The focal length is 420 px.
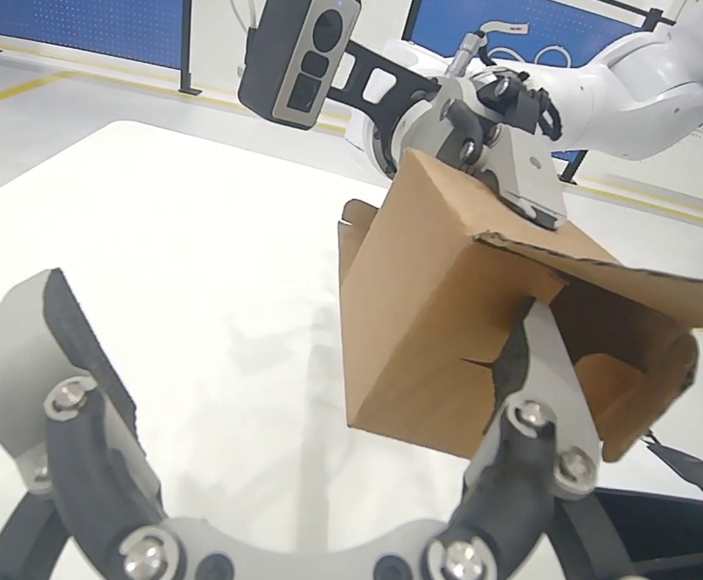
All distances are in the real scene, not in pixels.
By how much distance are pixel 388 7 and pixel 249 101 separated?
2.944 metres

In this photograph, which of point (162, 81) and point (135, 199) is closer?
point (135, 199)

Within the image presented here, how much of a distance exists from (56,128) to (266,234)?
214.3 centimetres

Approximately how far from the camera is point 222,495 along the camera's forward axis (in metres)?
0.252

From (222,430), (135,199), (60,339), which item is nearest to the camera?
(60,339)

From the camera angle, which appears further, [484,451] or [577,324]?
[577,324]

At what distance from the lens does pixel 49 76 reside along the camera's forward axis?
2526mm

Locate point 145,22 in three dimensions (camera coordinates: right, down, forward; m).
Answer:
(-1.383, -1.813, 2.610)

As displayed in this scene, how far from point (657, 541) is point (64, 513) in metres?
0.881

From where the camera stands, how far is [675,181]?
11.117ft

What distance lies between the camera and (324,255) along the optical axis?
1.658ft

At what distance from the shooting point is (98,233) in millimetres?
411

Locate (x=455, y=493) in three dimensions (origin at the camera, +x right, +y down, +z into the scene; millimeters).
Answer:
(75, 146, 309)

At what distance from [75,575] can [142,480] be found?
0.640 ft

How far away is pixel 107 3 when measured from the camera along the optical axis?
2524mm

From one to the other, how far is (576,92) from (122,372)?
447 mm

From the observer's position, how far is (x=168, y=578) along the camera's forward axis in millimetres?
55

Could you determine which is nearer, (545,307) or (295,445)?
(545,307)

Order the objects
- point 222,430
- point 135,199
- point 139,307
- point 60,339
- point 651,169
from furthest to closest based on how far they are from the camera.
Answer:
point 651,169 > point 135,199 > point 139,307 > point 222,430 > point 60,339

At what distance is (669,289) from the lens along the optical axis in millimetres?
98

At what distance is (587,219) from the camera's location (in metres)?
2.829

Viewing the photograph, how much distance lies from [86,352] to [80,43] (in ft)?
11.917

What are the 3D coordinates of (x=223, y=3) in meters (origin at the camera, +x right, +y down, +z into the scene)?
(-0.831, -1.877, 2.586)
